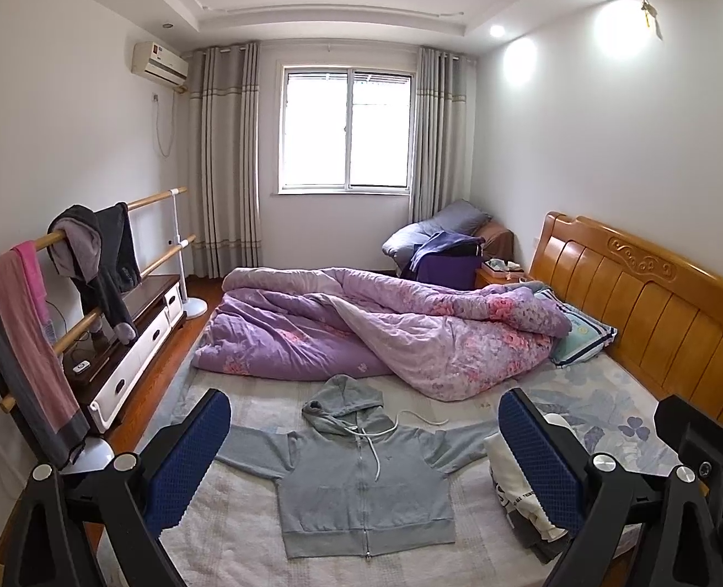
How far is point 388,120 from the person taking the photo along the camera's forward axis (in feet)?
10.53

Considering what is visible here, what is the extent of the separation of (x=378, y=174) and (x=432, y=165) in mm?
580

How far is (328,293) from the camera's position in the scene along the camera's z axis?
1.70 metres

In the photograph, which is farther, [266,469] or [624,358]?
[624,358]

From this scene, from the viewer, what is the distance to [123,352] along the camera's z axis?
5.009 feet

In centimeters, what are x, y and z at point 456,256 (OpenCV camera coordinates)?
(75.0, -29.3, 259.4)

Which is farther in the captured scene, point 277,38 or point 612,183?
point 277,38

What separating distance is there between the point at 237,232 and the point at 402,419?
2.83 metres

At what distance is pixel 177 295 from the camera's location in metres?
2.36

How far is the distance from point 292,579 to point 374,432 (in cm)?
52.6

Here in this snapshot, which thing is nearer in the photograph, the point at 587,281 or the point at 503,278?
the point at 587,281

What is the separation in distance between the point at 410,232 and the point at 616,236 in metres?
1.97

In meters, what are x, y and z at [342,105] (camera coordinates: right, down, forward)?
(-0.200, -1.938, 3.100)

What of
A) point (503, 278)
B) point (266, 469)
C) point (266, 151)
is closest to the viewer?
point (266, 469)

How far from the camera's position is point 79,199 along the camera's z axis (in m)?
1.42

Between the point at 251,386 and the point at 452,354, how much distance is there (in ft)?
2.47

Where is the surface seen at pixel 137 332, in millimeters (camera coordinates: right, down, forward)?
(-1229, 209, 1548)

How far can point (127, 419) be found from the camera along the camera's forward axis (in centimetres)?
142.3

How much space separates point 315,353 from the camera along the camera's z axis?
126.7 centimetres

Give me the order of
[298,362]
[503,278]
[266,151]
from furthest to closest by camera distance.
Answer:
[266,151]
[503,278]
[298,362]

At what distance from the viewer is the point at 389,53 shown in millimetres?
2890

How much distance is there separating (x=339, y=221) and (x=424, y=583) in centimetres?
326.5

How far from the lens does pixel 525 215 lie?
2468 mm
